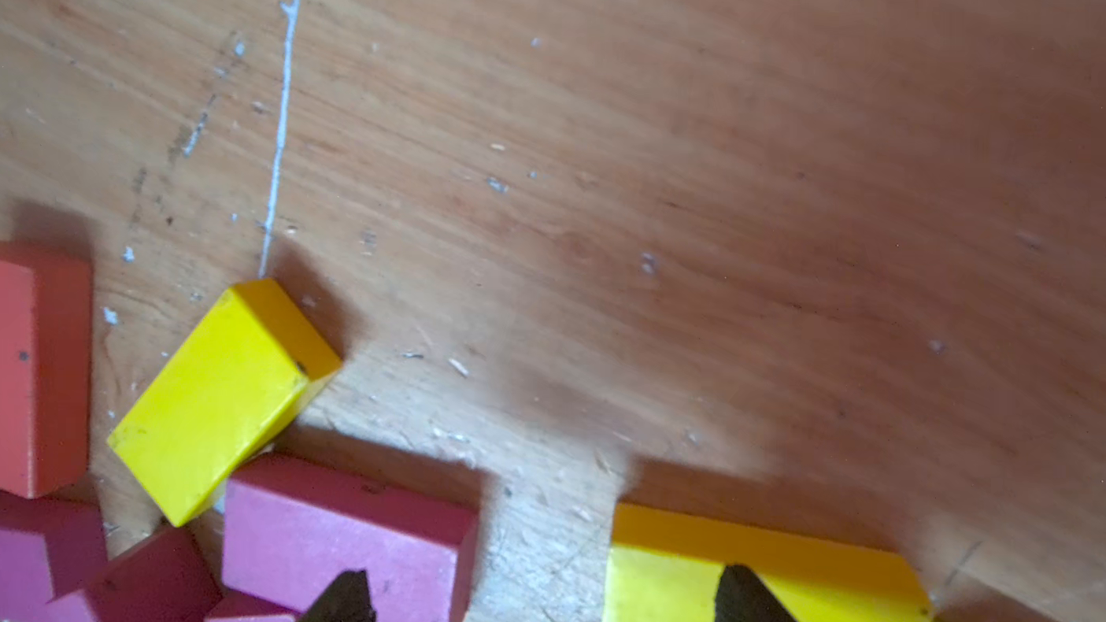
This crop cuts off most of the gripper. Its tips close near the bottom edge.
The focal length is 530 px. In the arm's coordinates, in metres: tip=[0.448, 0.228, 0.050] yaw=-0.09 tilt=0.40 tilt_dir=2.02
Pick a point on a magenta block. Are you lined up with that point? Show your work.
Magenta block: at (331, 530)
Going straight down, the gripper lands at: (581, 507)
Error right in the image: about -0.058 m
Error up in the image: about -0.005 m
Image right, in the arm's axes = (cos(yaw), sin(yaw)) = (cos(-0.09), sin(-0.09)) = (0.996, -0.090)
Image up, in the arm's axes = (-sin(yaw), cos(yaw)) = (0.090, 0.996)
Move = error right * image right + error up * image up = -0.058 * (0.996, -0.090) + (-0.005) * (0.090, 0.996) = (-0.058, 0.000) m
New position = tip + move = (0.448, 0.228) + (-0.058, 0.000) = (0.390, 0.228) m
Length of the move = sqrt((-0.058)^2 + 0.000^2) = 0.058 m
Lined up (within 0.02 m)? 0.058 >= 0.02, so no
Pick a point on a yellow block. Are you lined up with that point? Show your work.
Yellow block: at (658, 620)
Going straight down, the gripper lands at: (581, 507)
Error right in the image: about 0.019 m
Error up in the image: about -0.013 m
Image right, in the arm's axes = (cos(yaw), sin(yaw)) = (cos(-0.09), sin(-0.09)) = (0.996, -0.090)
Image up, in the arm's axes = (-sin(yaw), cos(yaw)) = (0.090, 0.996)
Move = error right * image right + error up * image up = 0.019 * (0.996, -0.090) + (-0.013) * (0.090, 0.996) = (0.018, -0.015) m
New position = tip + move = (0.448, 0.228) + (0.018, -0.015) = (0.466, 0.213) m
Length of the move = sqrt(0.018^2 + (-0.015)^2) = 0.023 m
Lined up (within 0.02 m)? 0.023 >= 0.02, so no
